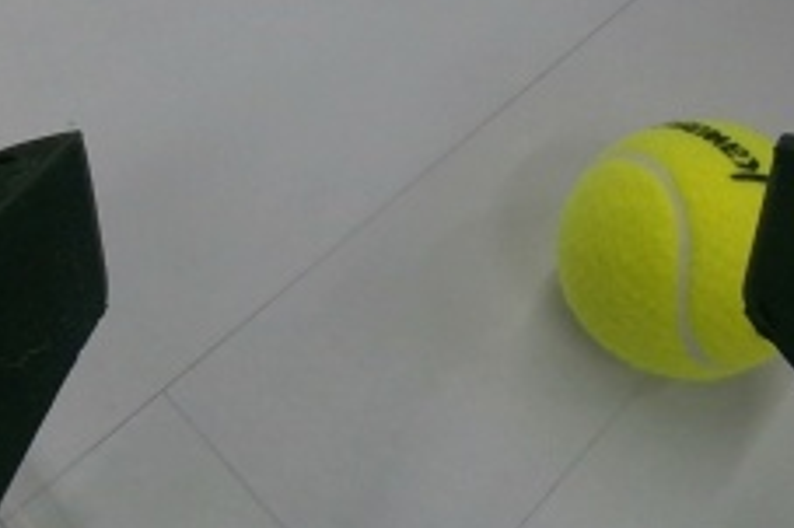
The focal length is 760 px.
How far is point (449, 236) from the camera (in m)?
0.239
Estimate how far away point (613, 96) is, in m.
0.272
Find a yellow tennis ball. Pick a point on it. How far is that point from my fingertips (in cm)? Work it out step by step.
Where the fingertips would meet: pixel (411, 205), depth ≈ 10.8 cm
Yellow tennis ball: pixel (659, 229), depth ≈ 17.6 cm
Ahead = object depth - fingertip depth = 17.6 - 10.8 = 6.8 cm
Right of the fingertips ≈ 6.1 cm
Down from the fingertips ≈ 0.2 cm
Total distance = √(ahead² + right² + down²) = √(6.8² + 6.1² + 0.2²) = 9.1 cm
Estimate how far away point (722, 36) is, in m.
0.290
